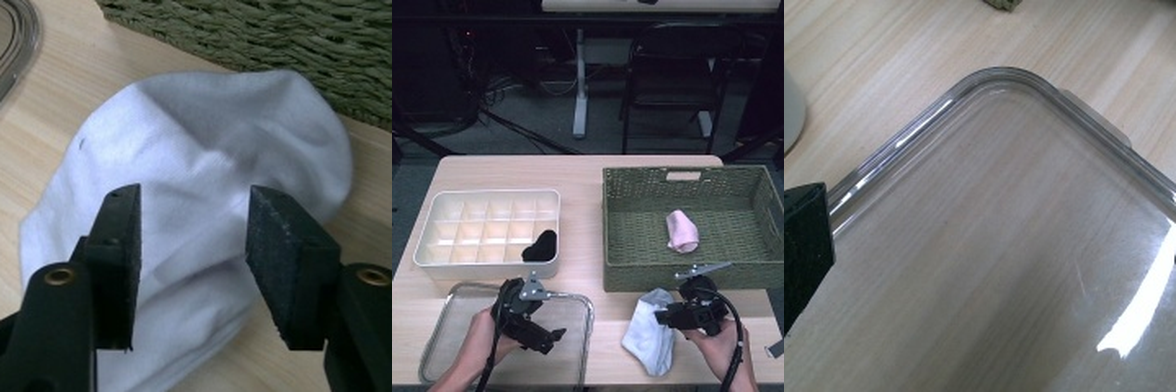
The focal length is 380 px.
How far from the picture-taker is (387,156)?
0.496ft

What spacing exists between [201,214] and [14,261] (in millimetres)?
108

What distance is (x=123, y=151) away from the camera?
11.9 cm

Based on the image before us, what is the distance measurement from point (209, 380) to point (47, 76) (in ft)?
0.532

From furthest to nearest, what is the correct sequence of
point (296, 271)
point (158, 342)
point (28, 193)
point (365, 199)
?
point (28, 193)
point (365, 199)
point (158, 342)
point (296, 271)

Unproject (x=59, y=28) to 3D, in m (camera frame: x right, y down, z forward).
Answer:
(-0.072, -0.089, 0.192)

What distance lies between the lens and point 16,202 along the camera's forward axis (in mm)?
177

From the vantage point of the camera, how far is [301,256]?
0.075 meters

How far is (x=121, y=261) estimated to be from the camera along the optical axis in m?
0.071

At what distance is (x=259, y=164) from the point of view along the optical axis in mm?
119

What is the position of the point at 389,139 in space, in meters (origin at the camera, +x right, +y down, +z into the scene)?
(0.075, -0.022, 0.152)

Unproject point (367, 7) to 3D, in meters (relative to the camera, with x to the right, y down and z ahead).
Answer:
(0.043, -0.048, 0.098)

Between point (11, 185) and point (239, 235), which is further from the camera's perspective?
point (11, 185)

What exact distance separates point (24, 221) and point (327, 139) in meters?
0.127

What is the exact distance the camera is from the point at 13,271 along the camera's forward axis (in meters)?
0.170

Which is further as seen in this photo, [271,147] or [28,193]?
[28,193]

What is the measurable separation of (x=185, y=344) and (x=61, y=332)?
0.211 feet

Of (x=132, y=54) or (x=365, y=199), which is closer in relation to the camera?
(x=365, y=199)

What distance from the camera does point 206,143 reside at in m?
0.114

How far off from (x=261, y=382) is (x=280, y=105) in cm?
10.1

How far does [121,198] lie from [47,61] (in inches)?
5.27

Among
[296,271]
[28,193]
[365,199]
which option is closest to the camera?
[296,271]

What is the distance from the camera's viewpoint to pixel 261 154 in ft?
0.394
